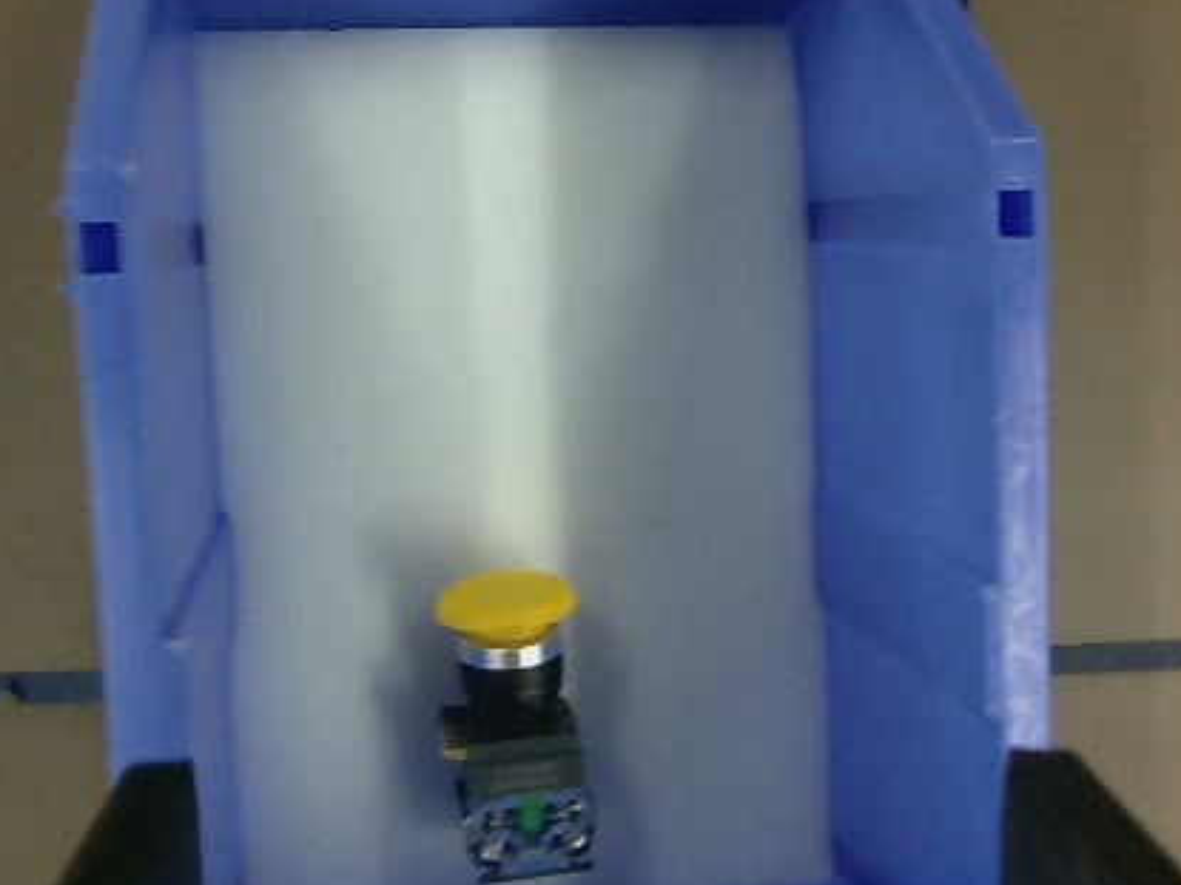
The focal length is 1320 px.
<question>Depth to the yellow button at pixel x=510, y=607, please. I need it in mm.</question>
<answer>358</answer>
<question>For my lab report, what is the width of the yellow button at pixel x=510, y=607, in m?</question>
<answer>0.037</answer>
